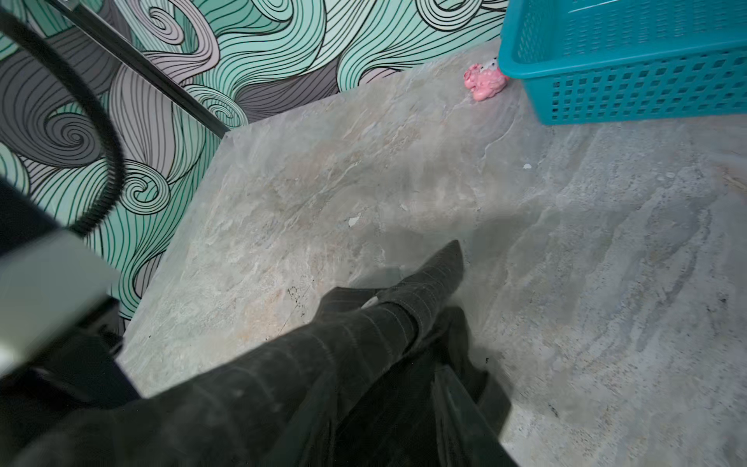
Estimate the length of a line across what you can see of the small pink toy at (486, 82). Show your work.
Physical size ≈ 5.5 cm
Endpoints: (474, 64), (495, 95)
Apparent size = √((495 − 474)² + (95 − 64)²) = 37 px
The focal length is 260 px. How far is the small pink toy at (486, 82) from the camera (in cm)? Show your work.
Distance from the camera = focal length × physical size ÷ apparent size = 260 × 5.5 ÷ 37 = 38.6 cm
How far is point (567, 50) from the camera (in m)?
0.352
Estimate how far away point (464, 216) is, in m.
0.327
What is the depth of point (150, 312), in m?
0.569
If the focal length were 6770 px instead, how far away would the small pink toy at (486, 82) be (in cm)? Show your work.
Distance from the camera = focal length × physical size ÷ apparent size = 6770 × 5.5 ÷ 37 = 1006.4 cm
